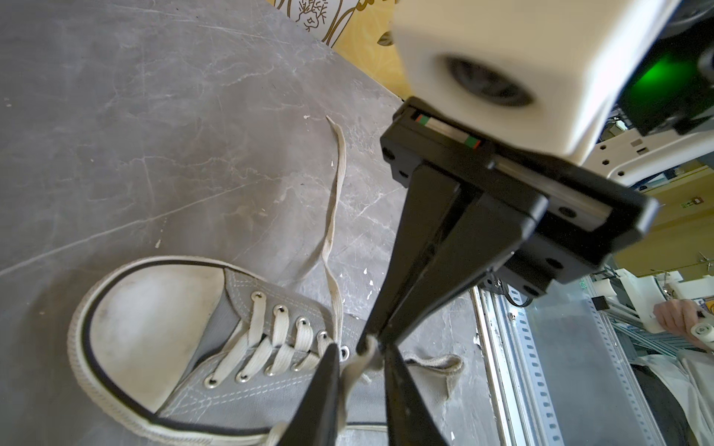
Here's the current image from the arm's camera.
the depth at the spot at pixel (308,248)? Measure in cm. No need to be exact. 24 centimeters.
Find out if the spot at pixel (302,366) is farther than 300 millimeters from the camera No.
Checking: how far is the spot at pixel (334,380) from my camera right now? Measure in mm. 75 millimeters.
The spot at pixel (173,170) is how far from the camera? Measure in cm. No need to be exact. 20 centimeters.
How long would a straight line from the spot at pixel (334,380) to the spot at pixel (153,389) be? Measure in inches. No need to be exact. 4 inches.
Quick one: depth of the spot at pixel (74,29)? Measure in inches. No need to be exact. 8 inches.
